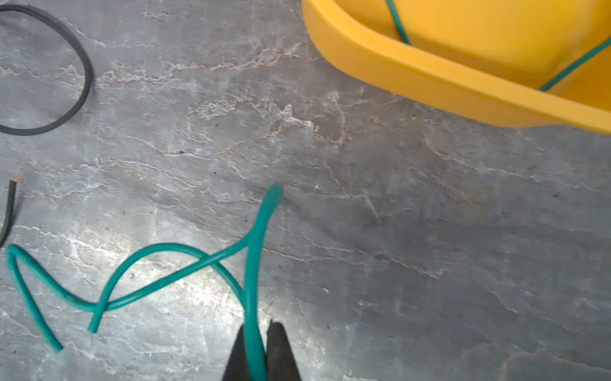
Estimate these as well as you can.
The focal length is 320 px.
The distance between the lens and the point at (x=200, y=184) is 6.6 inches.
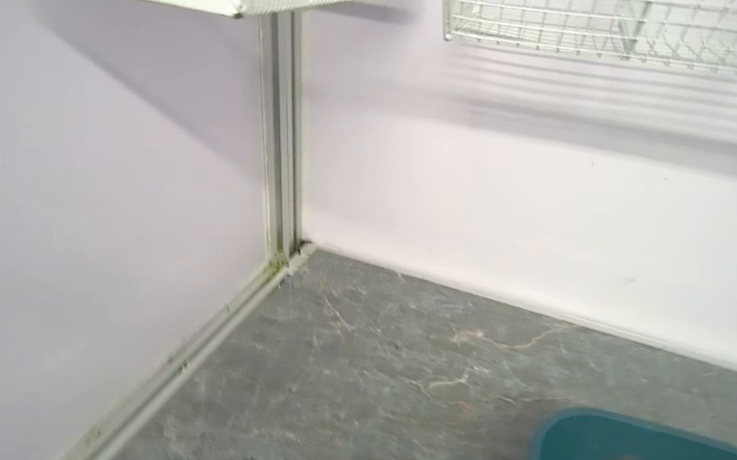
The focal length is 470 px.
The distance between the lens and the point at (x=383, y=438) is 14.4 inches.
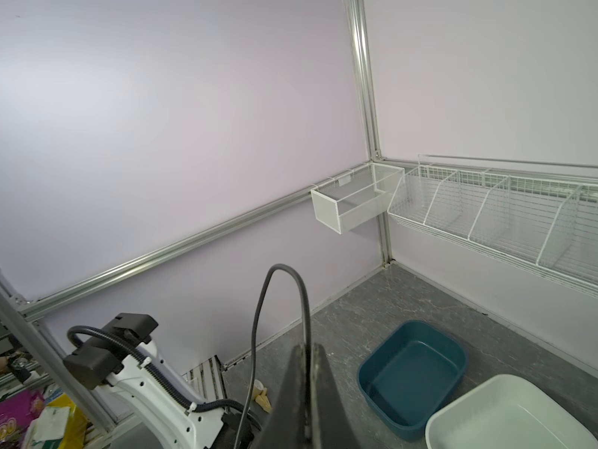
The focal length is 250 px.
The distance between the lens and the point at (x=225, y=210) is 28.4 inches.
